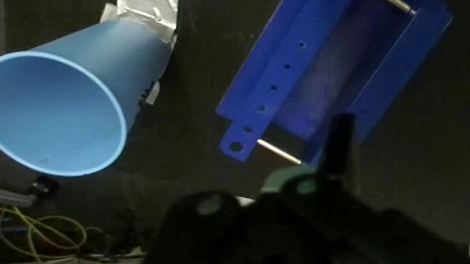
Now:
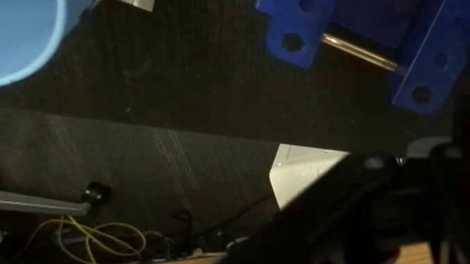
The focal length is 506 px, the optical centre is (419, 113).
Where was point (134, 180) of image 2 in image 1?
[82, 177]
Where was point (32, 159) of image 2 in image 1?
out of view
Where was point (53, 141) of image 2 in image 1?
hidden
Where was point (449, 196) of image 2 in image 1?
on the gripper
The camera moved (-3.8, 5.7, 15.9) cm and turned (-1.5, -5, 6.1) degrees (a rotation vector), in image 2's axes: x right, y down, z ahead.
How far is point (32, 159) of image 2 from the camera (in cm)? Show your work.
In image 1: out of view, so can't triangulate
Estimated depth ~ 132.3 cm
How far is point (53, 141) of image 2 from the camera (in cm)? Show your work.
In image 1: hidden, so can't triangulate
Estimated depth ~ 129.8 cm
